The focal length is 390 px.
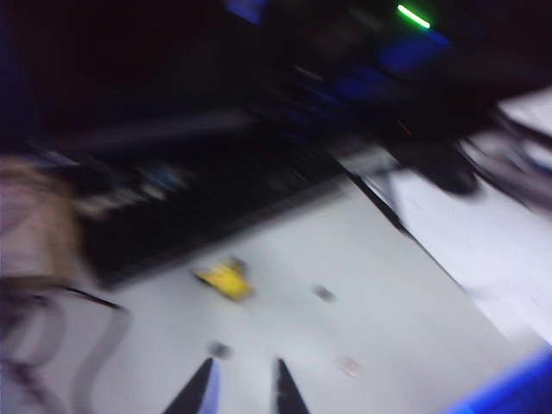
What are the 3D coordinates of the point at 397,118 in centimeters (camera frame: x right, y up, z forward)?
(24.8, 19.5, 85.5)

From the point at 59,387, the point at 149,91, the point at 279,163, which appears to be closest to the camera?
the point at 59,387

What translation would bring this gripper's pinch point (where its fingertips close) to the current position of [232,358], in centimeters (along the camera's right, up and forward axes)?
(-4.6, -12.6, 33.2)

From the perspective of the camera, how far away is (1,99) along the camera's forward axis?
0.471 metres

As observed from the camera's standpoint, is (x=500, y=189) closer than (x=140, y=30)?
No

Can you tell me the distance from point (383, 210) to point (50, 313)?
1.671 ft

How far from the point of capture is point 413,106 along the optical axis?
2.708 feet

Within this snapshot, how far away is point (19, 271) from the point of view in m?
0.489

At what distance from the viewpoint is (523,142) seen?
32.22 inches

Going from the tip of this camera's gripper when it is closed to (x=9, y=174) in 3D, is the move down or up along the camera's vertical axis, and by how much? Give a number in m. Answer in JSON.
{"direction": "up", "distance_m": 0.078}

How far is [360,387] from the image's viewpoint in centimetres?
40.0

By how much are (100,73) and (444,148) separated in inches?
25.78

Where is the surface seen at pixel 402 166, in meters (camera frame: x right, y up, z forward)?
(0.242, 0.086, 0.798)

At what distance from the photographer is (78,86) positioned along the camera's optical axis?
0.497 meters

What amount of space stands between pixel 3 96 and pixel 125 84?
13.9cm

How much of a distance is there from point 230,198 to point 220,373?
0.924 ft

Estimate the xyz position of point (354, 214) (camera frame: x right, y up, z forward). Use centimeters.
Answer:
(12.1, -1.1, 66.0)

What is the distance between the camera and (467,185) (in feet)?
2.303

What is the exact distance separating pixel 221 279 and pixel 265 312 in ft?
0.231

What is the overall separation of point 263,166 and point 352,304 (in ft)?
1.011

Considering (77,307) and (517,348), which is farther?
(77,307)

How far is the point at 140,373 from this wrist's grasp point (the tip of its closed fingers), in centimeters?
37.2

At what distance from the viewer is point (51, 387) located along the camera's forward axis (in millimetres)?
396

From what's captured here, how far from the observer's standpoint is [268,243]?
59.2 centimetres

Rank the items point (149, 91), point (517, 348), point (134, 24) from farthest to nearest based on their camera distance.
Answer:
point (149, 91) > point (134, 24) > point (517, 348)

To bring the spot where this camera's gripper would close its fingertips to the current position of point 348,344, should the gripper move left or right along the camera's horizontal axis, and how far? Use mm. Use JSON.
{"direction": "right", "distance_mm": 82}

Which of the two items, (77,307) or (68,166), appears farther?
(68,166)
